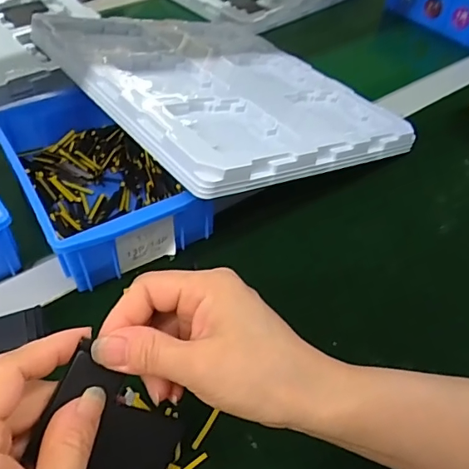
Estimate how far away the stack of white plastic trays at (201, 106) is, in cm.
50.6
